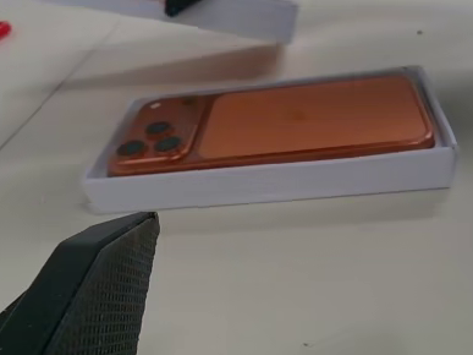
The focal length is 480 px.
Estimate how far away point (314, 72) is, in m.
0.33
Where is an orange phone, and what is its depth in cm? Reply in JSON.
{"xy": [313, 110], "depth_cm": 25.2}
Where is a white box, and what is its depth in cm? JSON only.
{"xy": [427, 168], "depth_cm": 21.3}
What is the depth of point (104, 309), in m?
0.07
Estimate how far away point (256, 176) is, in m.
0.22
